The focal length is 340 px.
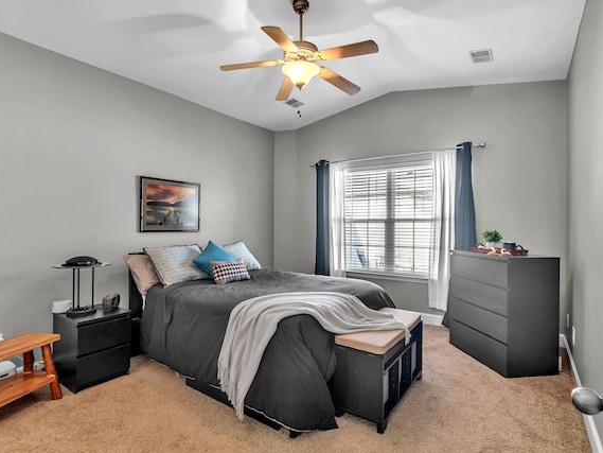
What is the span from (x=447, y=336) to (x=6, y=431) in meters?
3.80

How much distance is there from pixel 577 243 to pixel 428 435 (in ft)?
6.55

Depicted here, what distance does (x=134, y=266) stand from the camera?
10.7 feet

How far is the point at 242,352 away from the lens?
86.0 inches

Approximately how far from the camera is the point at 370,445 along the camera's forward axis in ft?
6.38

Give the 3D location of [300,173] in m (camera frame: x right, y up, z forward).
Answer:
(-0.02, 0.82, 5.30)

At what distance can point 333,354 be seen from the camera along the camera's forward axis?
2165 mm

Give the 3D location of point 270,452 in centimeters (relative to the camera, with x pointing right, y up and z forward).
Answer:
(-17, -124, 188)

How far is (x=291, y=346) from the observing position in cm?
203

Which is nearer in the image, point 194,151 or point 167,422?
point 167,422

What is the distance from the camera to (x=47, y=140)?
9.59ft

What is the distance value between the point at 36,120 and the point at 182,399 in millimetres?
2554

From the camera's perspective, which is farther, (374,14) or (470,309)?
(470,309)

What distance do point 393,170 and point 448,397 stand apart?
9.20 ft

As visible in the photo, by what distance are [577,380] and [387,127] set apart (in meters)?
3.24

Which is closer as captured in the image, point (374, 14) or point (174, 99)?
point (374, 14)

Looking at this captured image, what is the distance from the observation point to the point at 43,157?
2.91m

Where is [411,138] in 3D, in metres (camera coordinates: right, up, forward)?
(1.39, 1.11, 4.32)

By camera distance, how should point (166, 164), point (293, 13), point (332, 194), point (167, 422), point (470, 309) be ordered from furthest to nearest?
point (332, 194)
point (166, 164)
point (470, 309)
point (293, 13)
point (167, 422)

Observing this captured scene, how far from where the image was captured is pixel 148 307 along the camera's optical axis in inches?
122

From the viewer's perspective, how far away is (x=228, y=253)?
12.4 ft

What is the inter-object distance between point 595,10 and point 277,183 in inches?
159

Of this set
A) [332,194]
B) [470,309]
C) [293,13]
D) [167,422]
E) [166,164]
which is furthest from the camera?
[332,194]
